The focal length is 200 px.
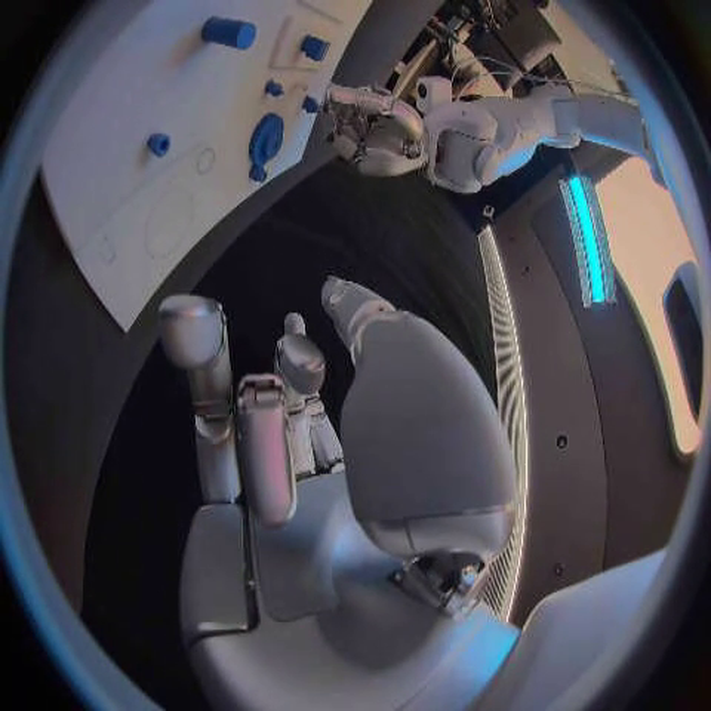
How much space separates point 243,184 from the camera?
0.22 meters

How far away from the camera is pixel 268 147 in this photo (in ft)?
0.63

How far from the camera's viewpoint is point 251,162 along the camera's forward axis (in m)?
0.20

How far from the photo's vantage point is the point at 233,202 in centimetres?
22.7

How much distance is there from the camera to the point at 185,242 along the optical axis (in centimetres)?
17.6

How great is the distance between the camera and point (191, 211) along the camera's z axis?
159 millimetres

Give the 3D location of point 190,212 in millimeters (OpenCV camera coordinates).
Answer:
(-178, -127, 158)

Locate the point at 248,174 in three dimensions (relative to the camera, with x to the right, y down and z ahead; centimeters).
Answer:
(-14.5, -20.6, 21.7)

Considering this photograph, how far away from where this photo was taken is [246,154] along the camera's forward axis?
0.613ft

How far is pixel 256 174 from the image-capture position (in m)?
0.22

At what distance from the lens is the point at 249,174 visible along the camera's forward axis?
0.716 feet
